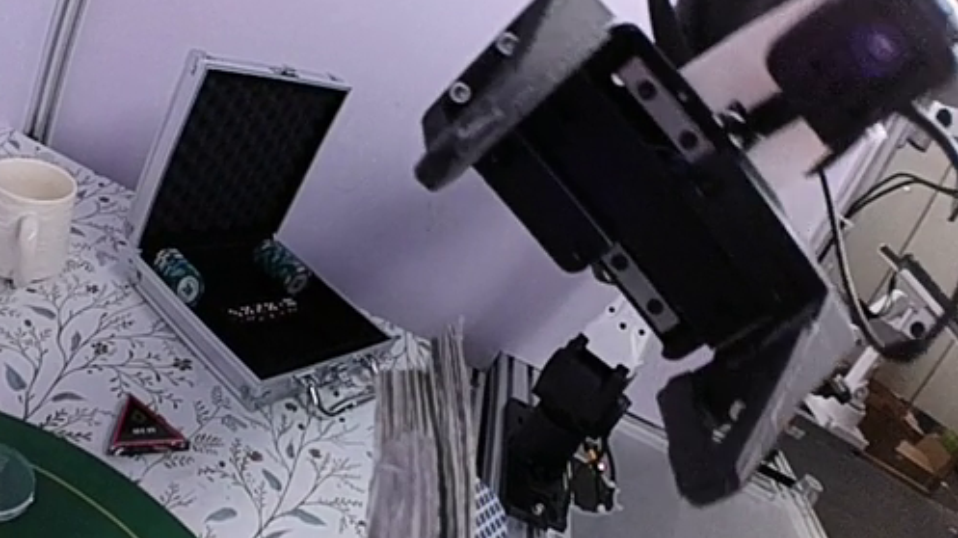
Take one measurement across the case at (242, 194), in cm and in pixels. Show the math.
Real span ≈ 30.1 cm
Opposite edges: (220, 60), (277, 399)
Span in the image = √((277 − 220)² + (399 − 60)²) = 344 px
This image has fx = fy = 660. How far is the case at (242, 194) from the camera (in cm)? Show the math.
Distance = focal length × real span / span in the image = 660 × 30.1 / 344 = 57.8 cm
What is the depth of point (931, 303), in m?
0.669
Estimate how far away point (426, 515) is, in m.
0.084
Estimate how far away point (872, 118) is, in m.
0.144
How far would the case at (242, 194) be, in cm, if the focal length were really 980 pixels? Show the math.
Distance = focal length × real span / span in the image = 980 × 30.1 / 344 = 85.8 cm
